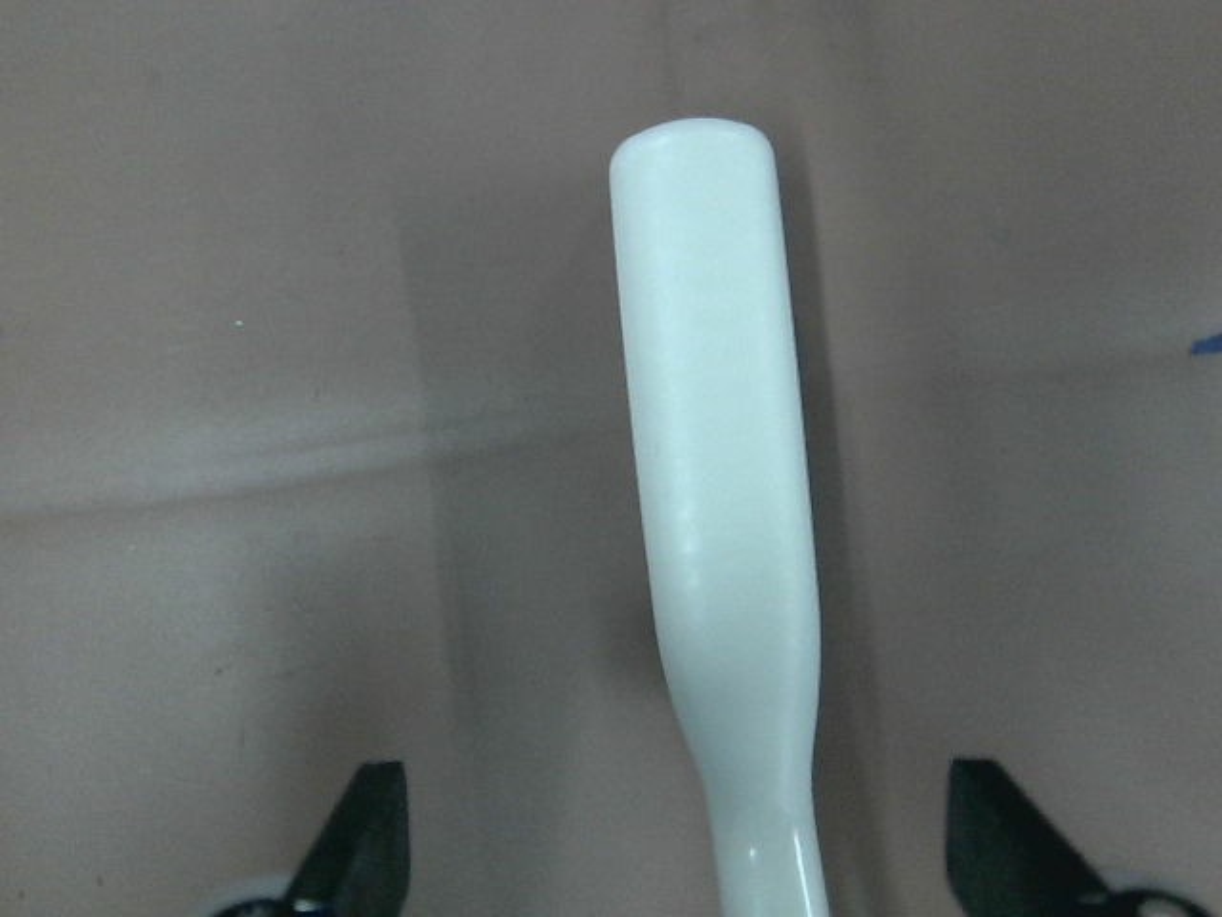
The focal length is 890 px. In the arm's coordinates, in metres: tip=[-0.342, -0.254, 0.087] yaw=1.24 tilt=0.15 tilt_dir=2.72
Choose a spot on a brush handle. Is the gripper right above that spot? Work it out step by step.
Brush handle: at (715, 480)
Where the gripper would land: (668, 716)
Error right in the picture ≈ 0.011 m
Error up in the picture ≈ 0.054 m
Picture right, in the arm's axes = (cos(yaw), sin(yaw)) = (cos(1.24), sin(1.24)) = (0.325, 0.946)
Picture up, in the arm's axes = (-sin(yaw), cos(yaw)) = (-0.946, 0.325)
Move = error right * picture right + error up * picture up = 0.011 * (0.325, 0.946) + 0.054 * (-0.946, 0.325) = (-0.048, 0.028) m
Goal = tip + move = (-0.342, -0.254) + (-0.048, 0.028) = (-0.390, -0.226) m
Length of the move = sqrt((-0.048)^2 + 0.028^2) = 0.056 m
Lined up (within 0.02 m)? 0.056 >= 0.02, so no
